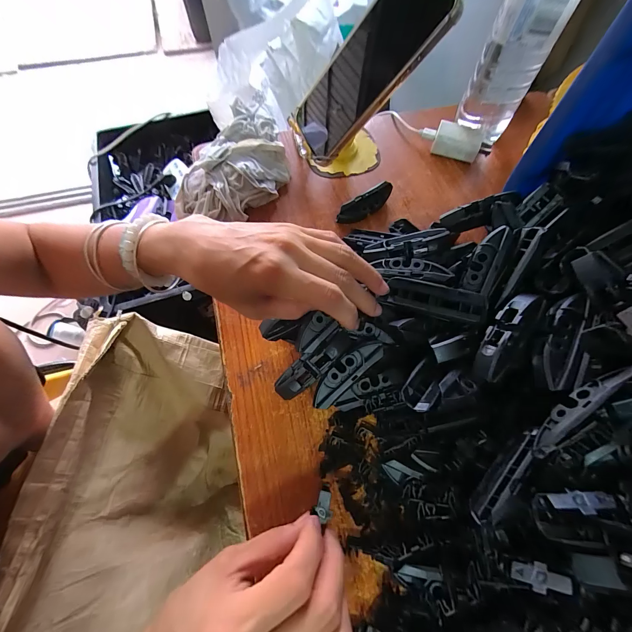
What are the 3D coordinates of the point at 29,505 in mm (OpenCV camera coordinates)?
(-267, 177, 286)

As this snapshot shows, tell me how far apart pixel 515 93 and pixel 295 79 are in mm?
426

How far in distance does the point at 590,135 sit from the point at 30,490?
593 millimetres

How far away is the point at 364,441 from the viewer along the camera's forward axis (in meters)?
0.242

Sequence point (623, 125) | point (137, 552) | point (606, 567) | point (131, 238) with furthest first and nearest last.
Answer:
1. point (137, 552)
2. point (623, 125)
3. point (131, 238)
4. point (606, 567)

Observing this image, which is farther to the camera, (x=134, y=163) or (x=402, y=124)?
(x=134, y=163)

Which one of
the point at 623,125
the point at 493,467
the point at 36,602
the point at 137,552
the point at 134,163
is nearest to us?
the point at 493,467

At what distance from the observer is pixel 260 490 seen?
0.228 metres

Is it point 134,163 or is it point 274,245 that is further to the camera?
point 134,163

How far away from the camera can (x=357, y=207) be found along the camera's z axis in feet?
1.067

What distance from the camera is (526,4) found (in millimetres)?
282

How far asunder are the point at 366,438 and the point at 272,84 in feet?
2.062

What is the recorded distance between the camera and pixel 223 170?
0.325 m

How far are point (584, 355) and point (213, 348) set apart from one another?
1.427 ft

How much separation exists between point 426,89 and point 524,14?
79.8cm

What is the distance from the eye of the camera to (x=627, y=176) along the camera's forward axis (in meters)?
0.241

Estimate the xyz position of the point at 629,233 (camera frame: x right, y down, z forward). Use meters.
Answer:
(0.224, -0.059, 0.219)

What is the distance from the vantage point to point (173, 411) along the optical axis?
0.464m

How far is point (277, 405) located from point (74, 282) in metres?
0.227

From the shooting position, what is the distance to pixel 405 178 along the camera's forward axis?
0.369 m

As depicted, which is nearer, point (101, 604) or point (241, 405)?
point (241, 405)

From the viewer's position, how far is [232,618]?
0.144m

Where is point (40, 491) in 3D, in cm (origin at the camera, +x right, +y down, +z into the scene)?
(-26.3, 16.8, 29.3)
